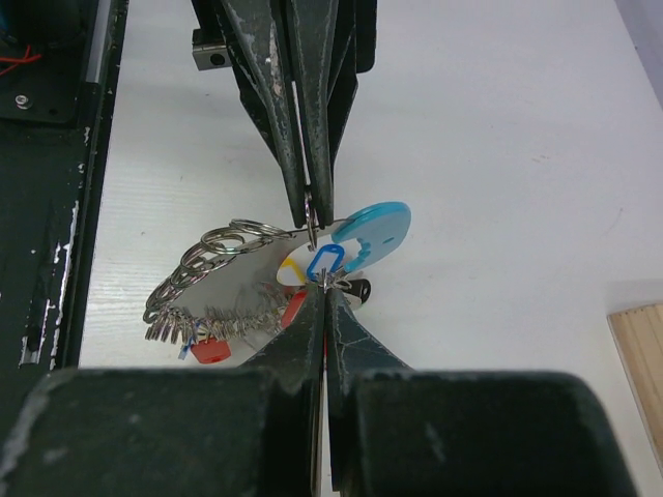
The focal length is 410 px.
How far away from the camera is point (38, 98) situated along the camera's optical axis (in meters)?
0.322

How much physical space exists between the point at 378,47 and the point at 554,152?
0.242m

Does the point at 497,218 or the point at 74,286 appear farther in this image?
the point at 497,218

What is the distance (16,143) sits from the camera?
0.312m

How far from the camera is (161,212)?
0.327 meters

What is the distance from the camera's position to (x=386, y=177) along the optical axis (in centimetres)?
39.9

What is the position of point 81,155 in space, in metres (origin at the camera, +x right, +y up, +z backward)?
(-0.202, 0.076, -0.323)

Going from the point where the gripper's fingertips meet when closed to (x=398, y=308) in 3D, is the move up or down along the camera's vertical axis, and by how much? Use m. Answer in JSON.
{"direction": "down", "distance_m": 0.034}

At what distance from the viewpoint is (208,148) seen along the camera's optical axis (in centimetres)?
35.8

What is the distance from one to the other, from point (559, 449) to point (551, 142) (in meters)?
0.534

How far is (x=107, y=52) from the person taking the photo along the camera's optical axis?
1.197 feet

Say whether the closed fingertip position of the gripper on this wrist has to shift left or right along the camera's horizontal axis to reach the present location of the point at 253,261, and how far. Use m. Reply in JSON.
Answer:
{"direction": "left", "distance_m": 0.029}

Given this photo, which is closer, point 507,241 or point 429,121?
point 507,241

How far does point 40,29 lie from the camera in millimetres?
322

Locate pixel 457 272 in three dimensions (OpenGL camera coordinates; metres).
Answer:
(0.119, -0.022, -0.380)

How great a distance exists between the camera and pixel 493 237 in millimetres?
407

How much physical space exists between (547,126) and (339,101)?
42.8 cm

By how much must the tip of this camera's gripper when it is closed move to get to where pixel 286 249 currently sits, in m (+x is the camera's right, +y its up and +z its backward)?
(-0.015, 0.017, -0.007)

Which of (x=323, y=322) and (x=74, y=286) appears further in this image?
(x=74, y=286)

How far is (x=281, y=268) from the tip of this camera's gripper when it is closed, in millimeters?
27

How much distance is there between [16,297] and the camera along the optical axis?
27.6 centimetres

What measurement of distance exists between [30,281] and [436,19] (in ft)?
1.703

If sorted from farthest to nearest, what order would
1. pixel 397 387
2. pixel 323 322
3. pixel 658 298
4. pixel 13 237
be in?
pixel 658 298
pixel 13 237
pixel 323 322
pixel 397 387

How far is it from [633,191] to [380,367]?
553 mm

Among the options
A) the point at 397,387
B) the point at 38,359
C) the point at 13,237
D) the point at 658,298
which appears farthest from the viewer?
the point at 658,298

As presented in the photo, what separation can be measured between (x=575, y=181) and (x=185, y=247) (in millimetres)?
434

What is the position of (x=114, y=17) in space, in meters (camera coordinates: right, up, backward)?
(-0.206, 0.222, -0.381)
